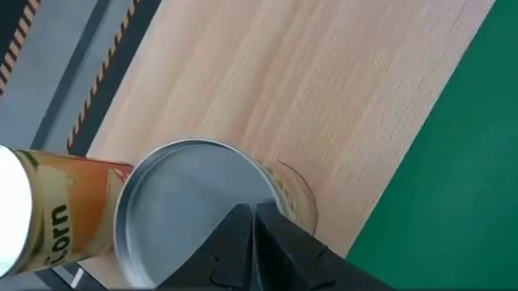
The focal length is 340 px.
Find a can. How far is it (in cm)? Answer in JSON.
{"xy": [25, 201], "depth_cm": 15.2}
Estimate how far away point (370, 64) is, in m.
0.20
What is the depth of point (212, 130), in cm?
22.8
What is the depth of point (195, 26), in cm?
24.0
